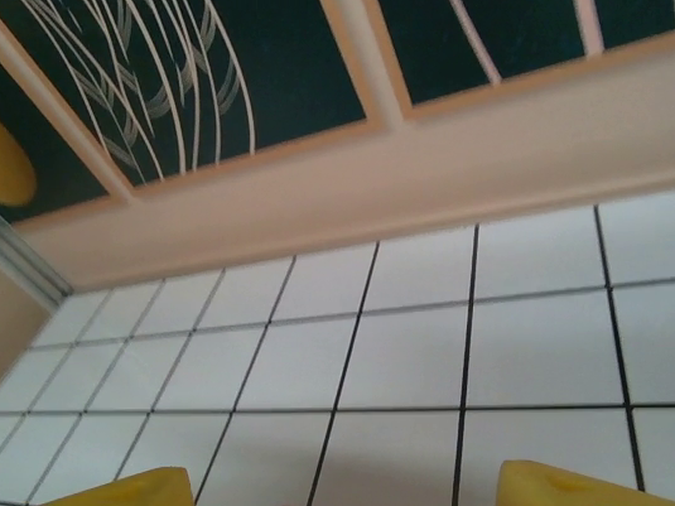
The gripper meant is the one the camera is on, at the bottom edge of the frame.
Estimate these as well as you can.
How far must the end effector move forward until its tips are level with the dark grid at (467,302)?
~0.30 m.
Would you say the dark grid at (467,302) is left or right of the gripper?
Right.
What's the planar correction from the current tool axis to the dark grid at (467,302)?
0.11 m right, then 0.11 m down.
